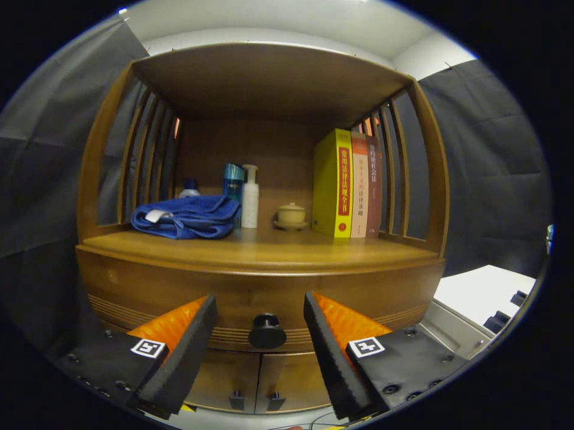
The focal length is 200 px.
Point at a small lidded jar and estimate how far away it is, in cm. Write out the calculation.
Position in the image: (290, 215)
Edges: (275, 216), (306, 216)
Apparent size = 306 - 275 = 31 px
Real size ≈ 7.9 cm
Distance from the camera = focal length · real size / apparent size = 200 · 7.9 / 31 = 51.0 cm
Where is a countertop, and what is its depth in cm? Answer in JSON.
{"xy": [257, 250], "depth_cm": 27.5}
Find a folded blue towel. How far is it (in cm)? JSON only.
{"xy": [187, 216], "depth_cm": 31.6}
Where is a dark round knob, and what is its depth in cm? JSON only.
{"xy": [267, 332], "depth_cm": 16.8}
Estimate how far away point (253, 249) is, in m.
0.278
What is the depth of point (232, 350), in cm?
19.3
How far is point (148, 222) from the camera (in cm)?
31.9
